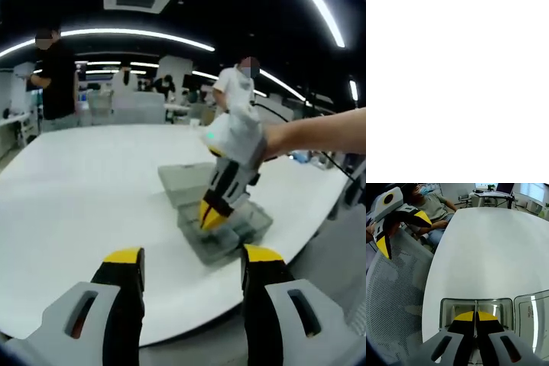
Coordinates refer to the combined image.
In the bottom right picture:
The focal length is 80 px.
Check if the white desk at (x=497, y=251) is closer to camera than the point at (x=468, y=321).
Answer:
Nope.
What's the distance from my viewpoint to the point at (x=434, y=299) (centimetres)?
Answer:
About 18.3 cm.
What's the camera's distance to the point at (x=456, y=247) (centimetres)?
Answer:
About 24.4 cm.
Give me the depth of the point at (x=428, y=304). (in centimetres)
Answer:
About 18.2 cm.
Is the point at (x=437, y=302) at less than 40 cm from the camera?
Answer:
Yep.
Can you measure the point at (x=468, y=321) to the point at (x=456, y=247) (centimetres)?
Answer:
About 21.4 cm.
